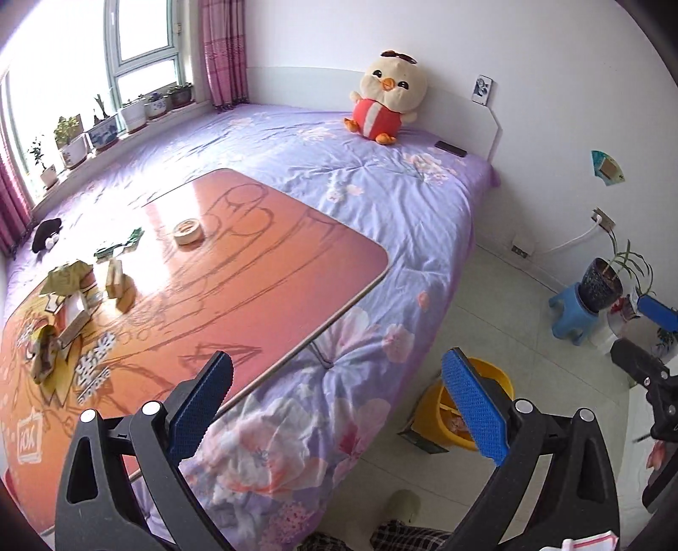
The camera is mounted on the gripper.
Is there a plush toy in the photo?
Yes, there is.
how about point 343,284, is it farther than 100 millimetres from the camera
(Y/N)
Y
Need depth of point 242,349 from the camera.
184 millimetres
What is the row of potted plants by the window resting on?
The windowsill
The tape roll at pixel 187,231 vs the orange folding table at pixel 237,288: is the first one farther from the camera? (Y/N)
Y
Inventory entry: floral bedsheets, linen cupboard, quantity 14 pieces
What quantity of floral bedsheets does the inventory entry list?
The entry lists 14 pieces of floral bedsheets.
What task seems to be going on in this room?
Tidying items on a tabletop
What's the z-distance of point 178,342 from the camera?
182 millimetres
